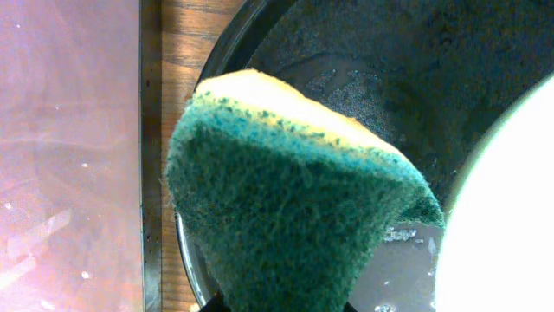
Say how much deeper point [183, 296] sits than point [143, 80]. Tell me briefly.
By about 4.9 centimetres.
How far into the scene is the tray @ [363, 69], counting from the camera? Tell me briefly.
It's about 16.5 centimetres away.
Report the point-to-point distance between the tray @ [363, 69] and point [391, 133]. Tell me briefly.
Around 4.3 centimetres.
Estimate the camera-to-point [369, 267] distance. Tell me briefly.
The camera is 19.2 centimetres from point [369, 267].
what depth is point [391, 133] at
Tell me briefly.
It's about 17.4 centimetres away.
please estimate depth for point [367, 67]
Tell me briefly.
Its depth is about 16.5 centimetres.
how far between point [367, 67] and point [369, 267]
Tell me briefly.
Just about 13.2 centimetres.
